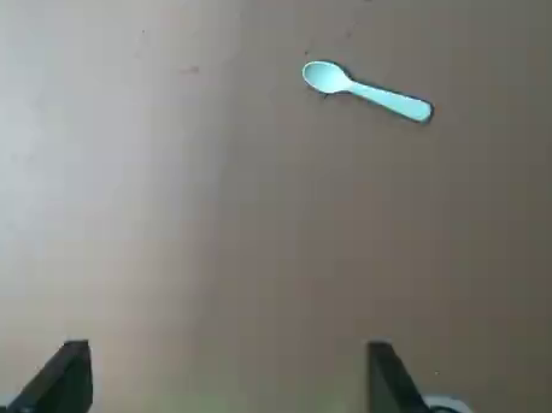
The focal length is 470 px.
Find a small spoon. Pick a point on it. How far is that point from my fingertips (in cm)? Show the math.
Where the fingertips would meet: pixel (232, 347), depth ≈ 15.6 cm
Small spoon: pixel (324, 76), depth ≈ 53.6 cm
Ahead = object depth - fingertip depth = 53.6 - 15.6 = 38.0 cm
Right of the fingertips ≈ 8.5 cm
Down from the fingertips ≈ -17.8 cm
Straight-line distance = √(ahead² + right² + down²) = √(38.0² + 8.5² + (-17.8)²) = 42.8 cm
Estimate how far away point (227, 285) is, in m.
0.60
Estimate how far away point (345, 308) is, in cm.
60.6
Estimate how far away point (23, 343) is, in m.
0.64
